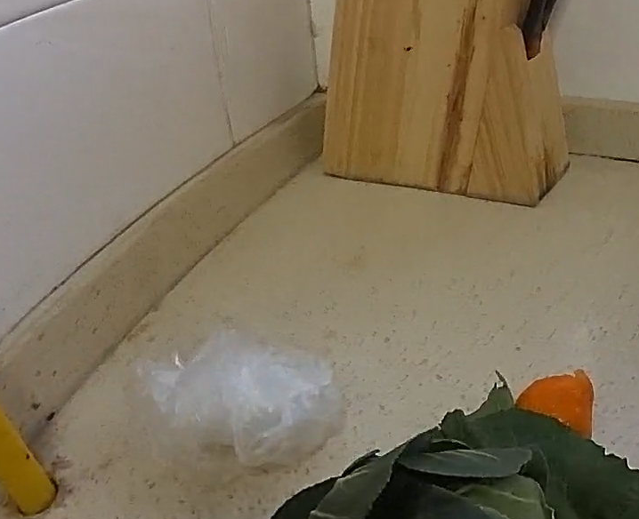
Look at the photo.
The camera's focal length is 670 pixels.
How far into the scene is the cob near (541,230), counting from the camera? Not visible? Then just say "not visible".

not visible

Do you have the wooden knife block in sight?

Yes

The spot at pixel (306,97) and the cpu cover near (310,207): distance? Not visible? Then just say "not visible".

not visible

